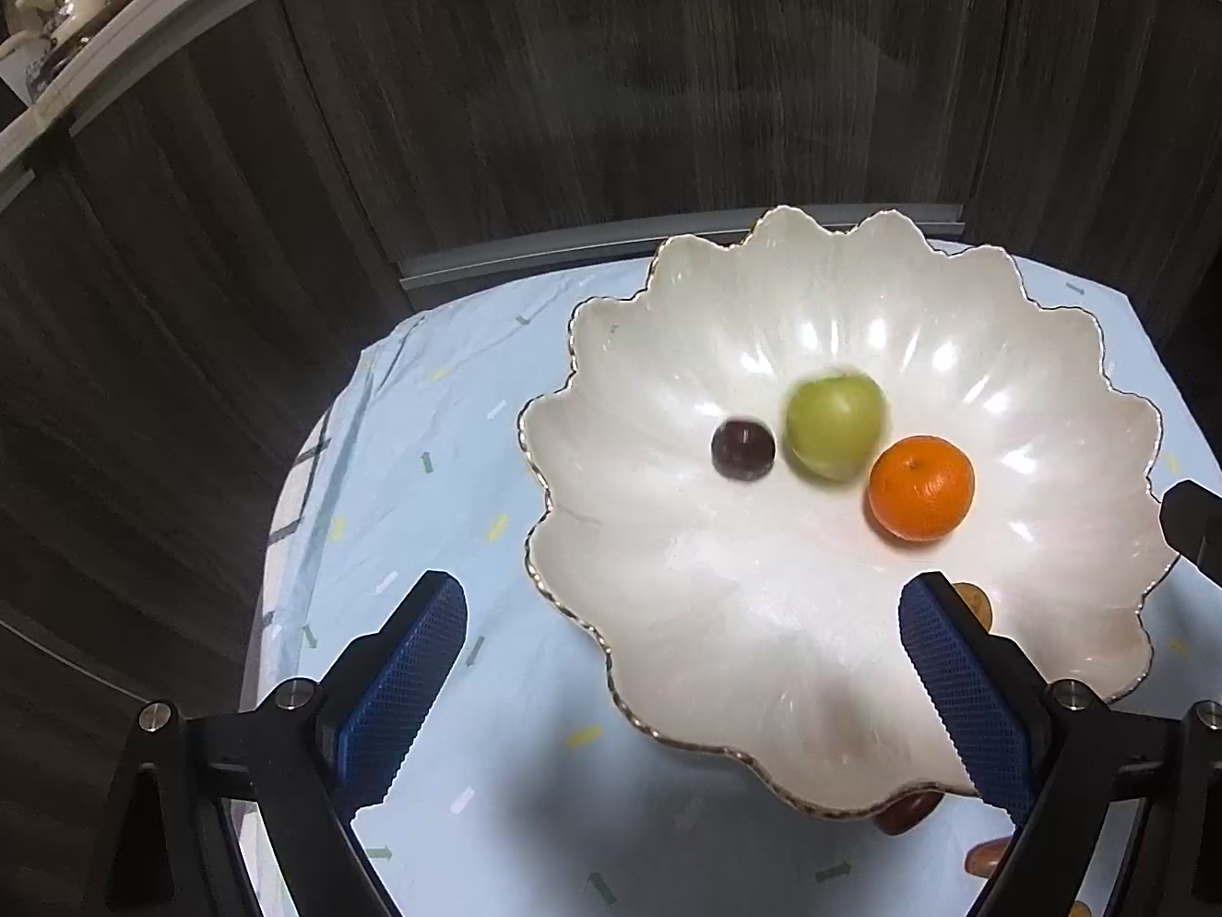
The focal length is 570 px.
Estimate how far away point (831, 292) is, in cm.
29.9
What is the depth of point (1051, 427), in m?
0.250
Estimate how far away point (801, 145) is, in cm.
45.0
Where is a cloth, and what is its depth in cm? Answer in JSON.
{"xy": [394, 531], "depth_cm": 26.8}
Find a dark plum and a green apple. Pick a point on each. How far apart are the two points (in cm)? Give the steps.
Dark plum: pixel (743, 448), depth ≈ 26.2 cm
Green apple: pixel (836, 423), depth ≈ 23.6 cm
Gap across the image ≈ 3.9 cm
Depth gap = 26.2 − 23.6 = 2.6 cm
Straight-line distance = √(gap across the image² + depth gap²) = √(3.9² + 2.6²) = 4.7 cm
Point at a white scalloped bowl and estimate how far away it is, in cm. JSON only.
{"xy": [651, 624], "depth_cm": 21.3}
